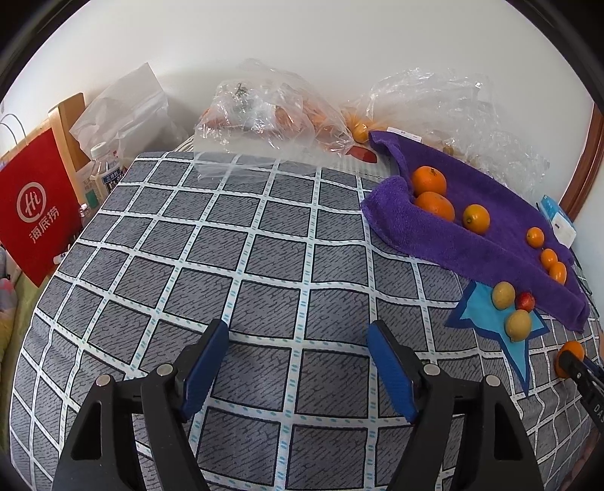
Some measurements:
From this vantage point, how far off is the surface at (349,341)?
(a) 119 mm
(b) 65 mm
a

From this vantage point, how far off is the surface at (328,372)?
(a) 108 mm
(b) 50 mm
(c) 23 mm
a

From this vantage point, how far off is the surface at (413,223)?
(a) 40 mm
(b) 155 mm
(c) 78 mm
b

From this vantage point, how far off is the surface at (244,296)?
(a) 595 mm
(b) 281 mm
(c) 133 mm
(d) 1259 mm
c

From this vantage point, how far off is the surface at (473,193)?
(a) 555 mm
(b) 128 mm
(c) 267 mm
c

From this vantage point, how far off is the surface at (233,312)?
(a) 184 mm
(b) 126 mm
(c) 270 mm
b

